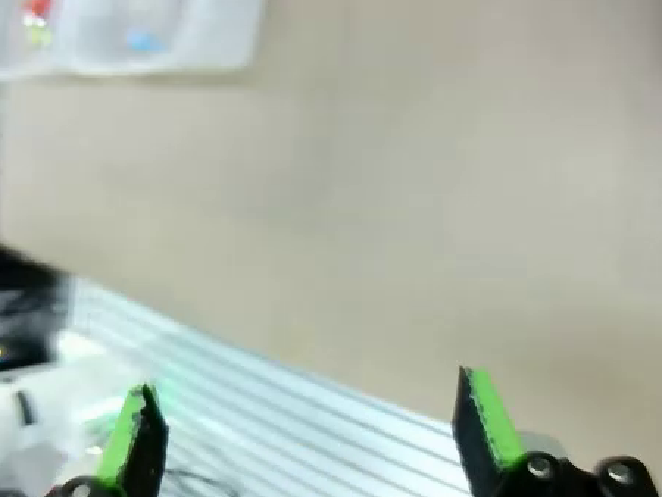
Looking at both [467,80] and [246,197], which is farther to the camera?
[246,197]

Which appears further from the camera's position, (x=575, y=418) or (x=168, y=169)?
(x=168, y=169)

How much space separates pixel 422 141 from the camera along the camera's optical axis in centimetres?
42.8

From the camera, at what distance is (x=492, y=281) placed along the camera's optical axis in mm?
406

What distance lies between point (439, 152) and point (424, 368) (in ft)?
0.584

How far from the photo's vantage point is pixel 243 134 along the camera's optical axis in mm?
511

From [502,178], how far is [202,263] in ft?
1.026

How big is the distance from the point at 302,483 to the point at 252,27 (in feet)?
1.864

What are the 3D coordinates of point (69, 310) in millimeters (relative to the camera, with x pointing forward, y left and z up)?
(899, 480, -114)

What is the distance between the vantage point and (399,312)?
1.460 feet

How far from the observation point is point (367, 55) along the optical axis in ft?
1.463

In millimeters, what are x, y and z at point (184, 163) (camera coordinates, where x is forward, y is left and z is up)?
(550, 155, 91)

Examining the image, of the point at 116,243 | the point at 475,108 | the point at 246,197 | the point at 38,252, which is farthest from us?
the point at 38,252

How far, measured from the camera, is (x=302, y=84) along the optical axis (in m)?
0.477

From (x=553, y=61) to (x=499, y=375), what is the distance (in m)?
0.250

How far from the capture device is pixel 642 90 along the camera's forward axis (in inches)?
13.50

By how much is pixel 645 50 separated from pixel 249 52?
0.362 meters

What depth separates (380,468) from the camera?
621mm

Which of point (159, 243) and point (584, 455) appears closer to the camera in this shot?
point (584, 455)

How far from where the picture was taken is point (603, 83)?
0.357m

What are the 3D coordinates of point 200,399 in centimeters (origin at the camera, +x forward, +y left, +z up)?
(75.1, 19.1, -22.3)

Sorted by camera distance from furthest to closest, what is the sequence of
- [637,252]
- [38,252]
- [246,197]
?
[38,252]
[246,197]
[637,252]

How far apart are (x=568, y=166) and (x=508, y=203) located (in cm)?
5.6
